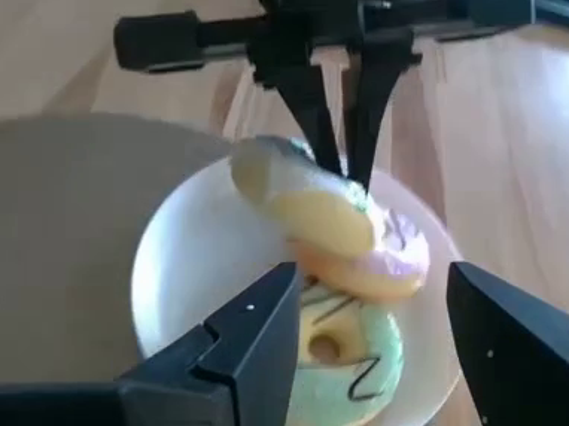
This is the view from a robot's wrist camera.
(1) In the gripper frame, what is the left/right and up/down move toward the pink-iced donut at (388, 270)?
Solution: right by 1.4 cm / down by 6.2 cm
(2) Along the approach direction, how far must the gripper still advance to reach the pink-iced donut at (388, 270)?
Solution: roughly 11.6 cm
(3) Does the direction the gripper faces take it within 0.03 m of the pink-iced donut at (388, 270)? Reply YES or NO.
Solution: NO
